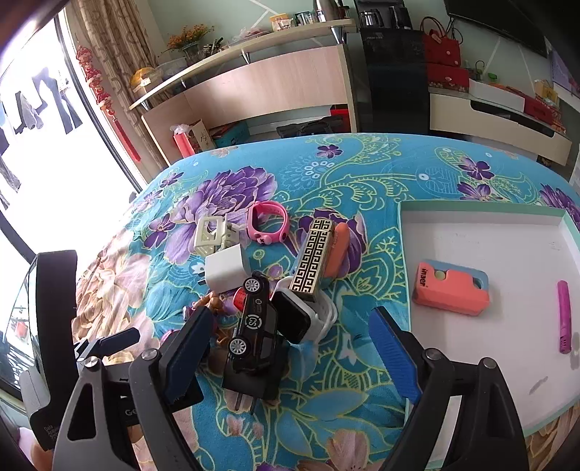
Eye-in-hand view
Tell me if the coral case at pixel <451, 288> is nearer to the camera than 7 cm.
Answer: No
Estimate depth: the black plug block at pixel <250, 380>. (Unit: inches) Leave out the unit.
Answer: 5.3
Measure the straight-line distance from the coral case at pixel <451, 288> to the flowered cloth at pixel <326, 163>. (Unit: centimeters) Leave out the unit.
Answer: 25.1
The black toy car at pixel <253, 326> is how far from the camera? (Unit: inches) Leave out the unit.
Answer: 5.1
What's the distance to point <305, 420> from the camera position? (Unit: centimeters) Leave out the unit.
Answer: 12.7
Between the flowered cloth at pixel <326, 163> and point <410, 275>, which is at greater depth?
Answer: flowered cloth at pixel <326, 163>
